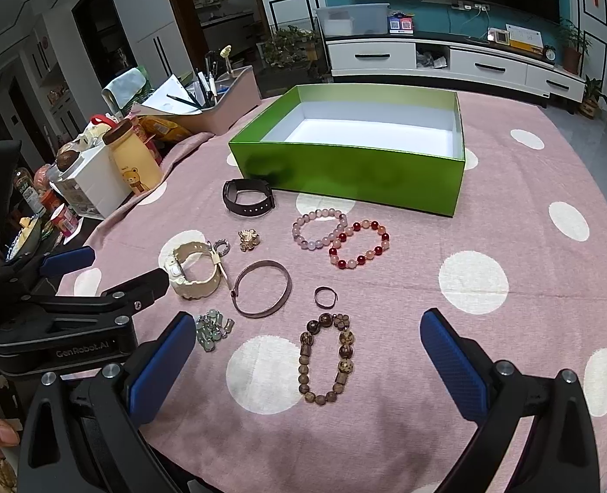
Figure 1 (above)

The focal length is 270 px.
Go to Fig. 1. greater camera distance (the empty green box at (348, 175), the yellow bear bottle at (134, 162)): The yellow bear bottle
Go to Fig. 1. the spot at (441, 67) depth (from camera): 134.9 cm
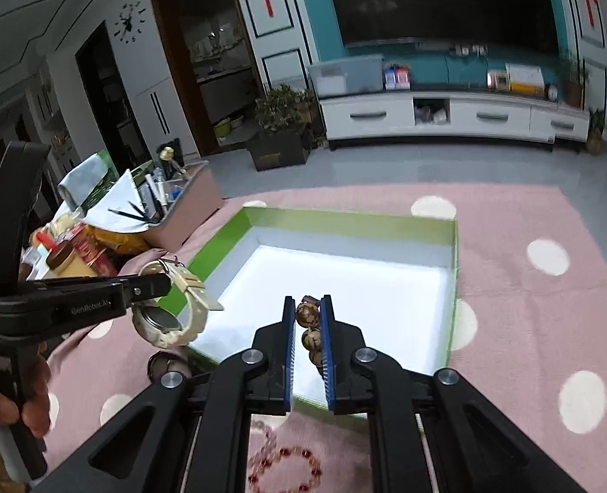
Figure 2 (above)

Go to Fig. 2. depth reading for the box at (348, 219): 30.0 cm
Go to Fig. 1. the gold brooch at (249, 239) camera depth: 28.4 cm
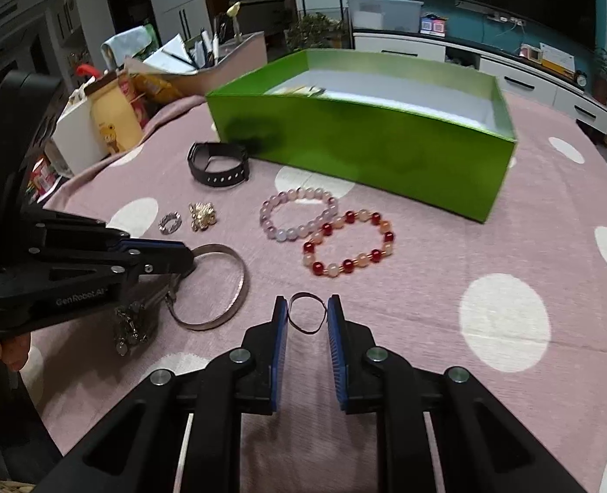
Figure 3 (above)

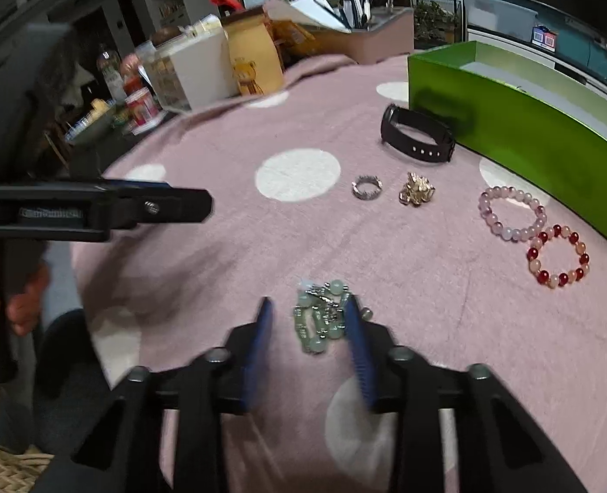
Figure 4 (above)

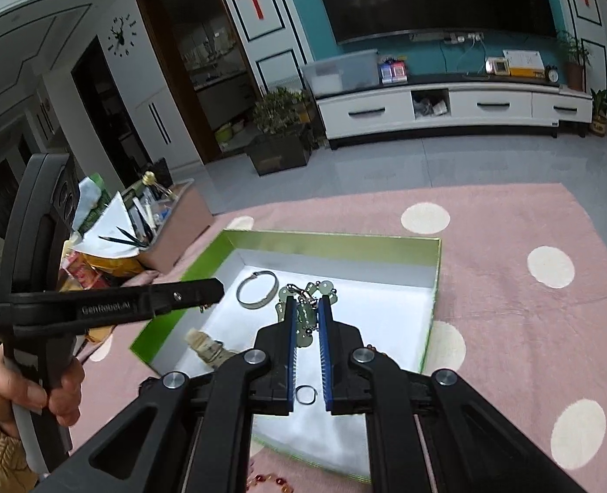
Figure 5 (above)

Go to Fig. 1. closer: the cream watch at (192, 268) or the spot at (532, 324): The spot at (532, 324)
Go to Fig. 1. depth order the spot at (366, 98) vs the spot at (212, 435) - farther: The spot at (366, 98)
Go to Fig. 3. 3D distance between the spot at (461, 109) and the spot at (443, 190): 19.9 cm
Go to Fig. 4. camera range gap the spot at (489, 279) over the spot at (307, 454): 3.2 cm
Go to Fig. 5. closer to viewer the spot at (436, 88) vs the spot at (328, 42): The spot at (436, 88)
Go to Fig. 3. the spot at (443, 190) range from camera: 17.4 cm
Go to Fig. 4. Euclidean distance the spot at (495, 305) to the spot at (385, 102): 25.4 cm
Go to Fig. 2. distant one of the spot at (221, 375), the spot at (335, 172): The spot at (335, 172)
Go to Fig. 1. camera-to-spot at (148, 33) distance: 176.2 cm
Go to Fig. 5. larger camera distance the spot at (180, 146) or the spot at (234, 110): The spot at (234, 110)
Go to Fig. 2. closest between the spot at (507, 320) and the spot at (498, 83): The spot at (507, 320)
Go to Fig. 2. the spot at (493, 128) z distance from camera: 127.6 cm
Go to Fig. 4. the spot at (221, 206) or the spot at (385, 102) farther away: The spot at (385, 102)
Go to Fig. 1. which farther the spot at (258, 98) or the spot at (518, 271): The spot at (258, 98)
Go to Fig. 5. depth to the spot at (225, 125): 293.2 cm
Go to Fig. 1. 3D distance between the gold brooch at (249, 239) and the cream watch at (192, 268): 7.7 cm
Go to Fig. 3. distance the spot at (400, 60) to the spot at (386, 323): 32.1 cm
